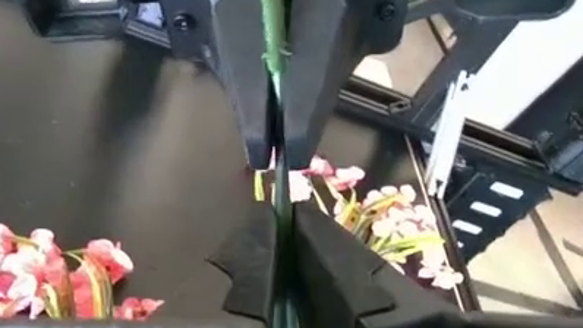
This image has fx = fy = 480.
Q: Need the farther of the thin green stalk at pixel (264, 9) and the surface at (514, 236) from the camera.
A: The surface at (514, 236)
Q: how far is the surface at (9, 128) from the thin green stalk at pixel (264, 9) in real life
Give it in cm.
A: 36.0 centimetres
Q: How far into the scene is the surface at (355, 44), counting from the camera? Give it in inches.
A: 5.1 inches
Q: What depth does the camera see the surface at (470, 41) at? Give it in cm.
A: 56.6 centimetres
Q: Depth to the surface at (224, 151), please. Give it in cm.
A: 46.9 centimetres
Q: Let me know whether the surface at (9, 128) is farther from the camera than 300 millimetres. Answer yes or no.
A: Yes
